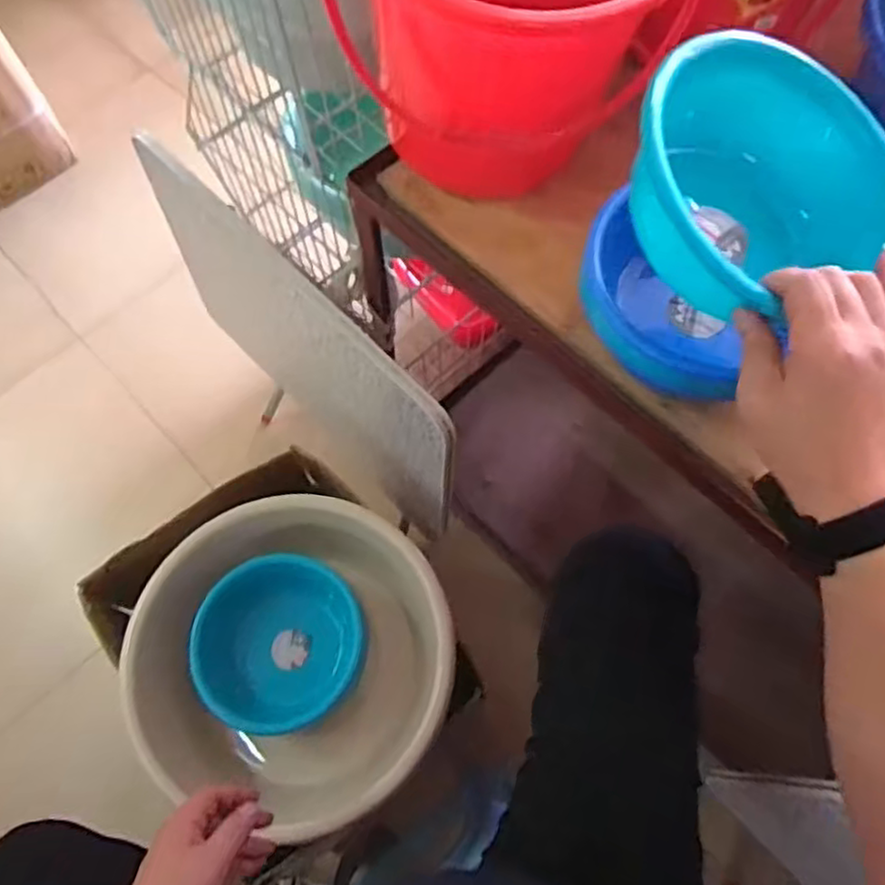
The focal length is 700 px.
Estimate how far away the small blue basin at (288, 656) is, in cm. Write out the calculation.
Opposite edges: (277, 553), (277, 735)
True size ≈ 21.6 cm
Size in the image = 735 − 553 = 182 px
Depth = focal length × true size / size in the image = 700 × 21.6 / 182 = 83.1 cm
